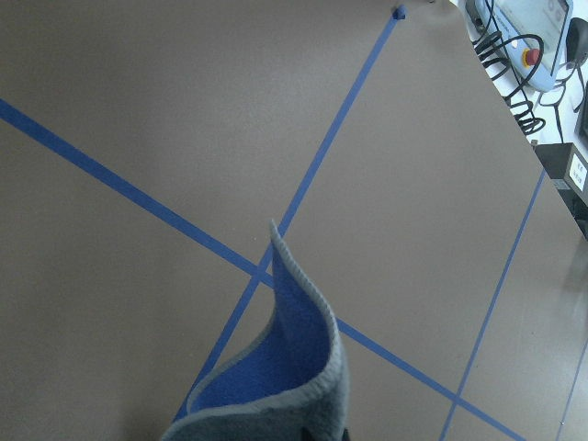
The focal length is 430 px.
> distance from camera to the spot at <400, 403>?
~52.8 cm
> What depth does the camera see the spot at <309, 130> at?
~41.2 cm
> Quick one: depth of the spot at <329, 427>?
~15.1 cm
